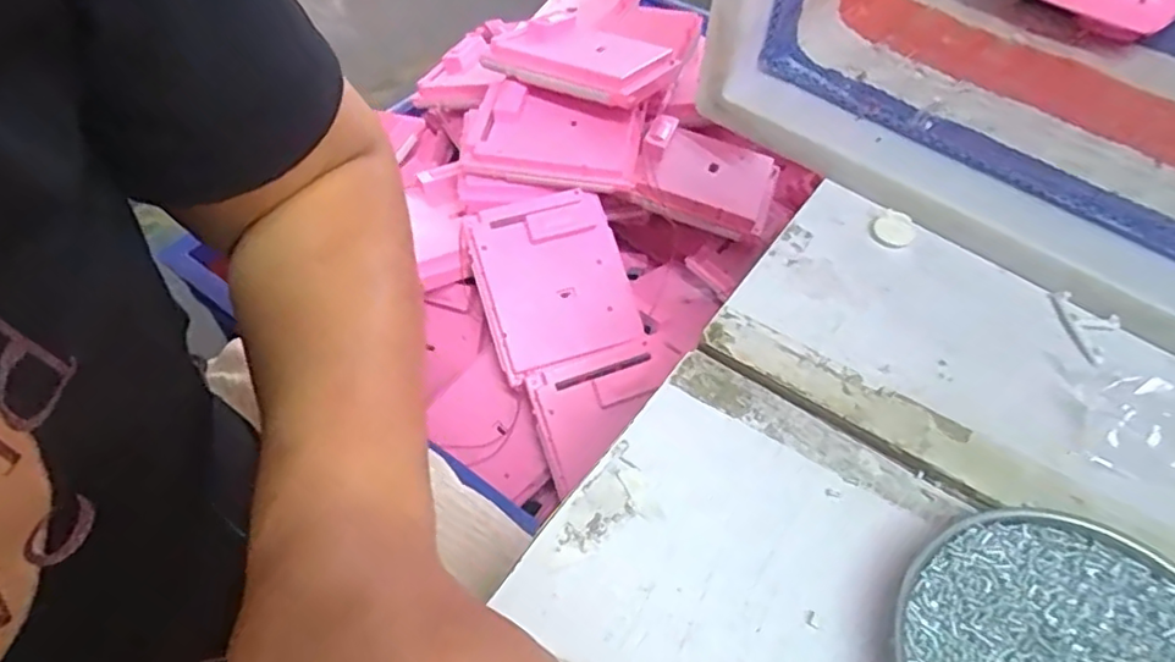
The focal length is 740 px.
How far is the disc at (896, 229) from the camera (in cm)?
42.8
